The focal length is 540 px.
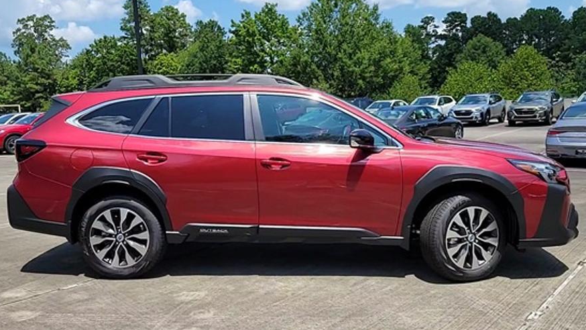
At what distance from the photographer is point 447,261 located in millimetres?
4631

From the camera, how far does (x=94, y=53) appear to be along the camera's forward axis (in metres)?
77.5

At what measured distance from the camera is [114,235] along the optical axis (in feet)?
16.2

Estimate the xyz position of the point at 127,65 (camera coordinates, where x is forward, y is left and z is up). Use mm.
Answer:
(75109, 22828, 13698)

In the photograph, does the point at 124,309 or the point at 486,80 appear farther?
the point at 486,80

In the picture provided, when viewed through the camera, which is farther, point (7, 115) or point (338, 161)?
point (7, 115)

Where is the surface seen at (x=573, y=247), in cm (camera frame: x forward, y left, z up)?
(564, -292, -86)

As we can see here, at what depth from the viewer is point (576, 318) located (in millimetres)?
3859

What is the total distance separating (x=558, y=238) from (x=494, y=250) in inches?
21.7

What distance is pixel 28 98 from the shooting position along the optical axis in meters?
74.0

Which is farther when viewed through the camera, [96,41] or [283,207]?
[96,41]

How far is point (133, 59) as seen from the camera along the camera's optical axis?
75417mm

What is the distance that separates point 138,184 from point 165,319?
133cm

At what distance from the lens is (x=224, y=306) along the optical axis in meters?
4.26

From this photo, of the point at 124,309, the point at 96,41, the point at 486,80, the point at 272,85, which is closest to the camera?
the point at 124,309

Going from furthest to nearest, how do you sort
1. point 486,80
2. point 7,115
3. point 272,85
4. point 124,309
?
point 486,80 → point 7,115 → point 272,85 → point 124,309

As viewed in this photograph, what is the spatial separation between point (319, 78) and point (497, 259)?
2119 inches

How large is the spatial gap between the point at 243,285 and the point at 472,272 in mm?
1980

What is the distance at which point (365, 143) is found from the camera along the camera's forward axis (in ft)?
15.2

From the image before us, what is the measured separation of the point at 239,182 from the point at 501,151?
2.36m

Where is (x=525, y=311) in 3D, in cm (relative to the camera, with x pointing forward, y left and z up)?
(403, -173, -109)

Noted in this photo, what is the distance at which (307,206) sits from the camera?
473 centimetres

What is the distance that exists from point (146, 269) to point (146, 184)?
2.57 ft
